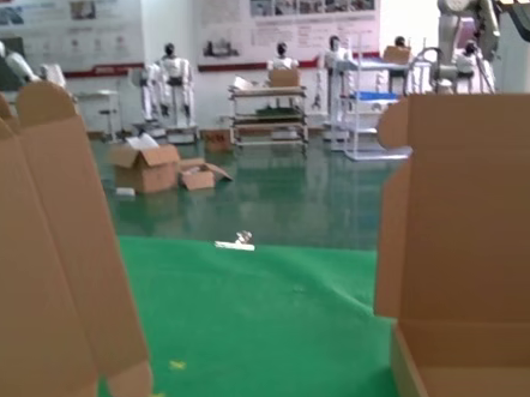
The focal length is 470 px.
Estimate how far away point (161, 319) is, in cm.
53.0
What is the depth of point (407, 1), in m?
3.734
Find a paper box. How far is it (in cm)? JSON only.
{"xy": [146, 172], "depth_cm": 266.8}
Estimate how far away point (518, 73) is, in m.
1.208
